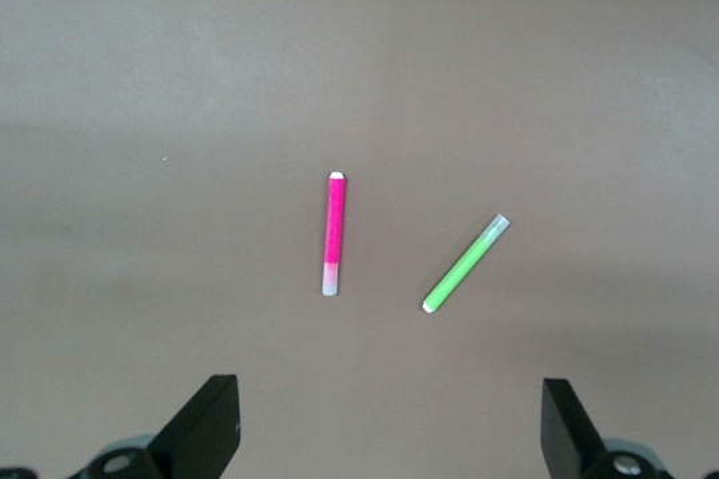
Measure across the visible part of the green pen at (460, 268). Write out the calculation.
Real size ≈ 13.3 cm
Edge pixels: (425, 310), (505, 217)
Size in the image = sqrt((505 - 425)^2 + (310 - 217)^2) = 123 px
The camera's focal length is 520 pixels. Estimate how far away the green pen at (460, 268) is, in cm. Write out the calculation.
Distance = focal length * real size / size in the image = 520 * 13.3 / 123 = 56.2 cm
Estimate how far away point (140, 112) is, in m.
0.544
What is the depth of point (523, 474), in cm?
59.4
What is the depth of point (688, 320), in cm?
57.7
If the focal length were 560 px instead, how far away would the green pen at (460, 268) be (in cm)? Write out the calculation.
Distance = focal length * real size / size in the image = 560 * 13.3 / 123 = 60.6 cm
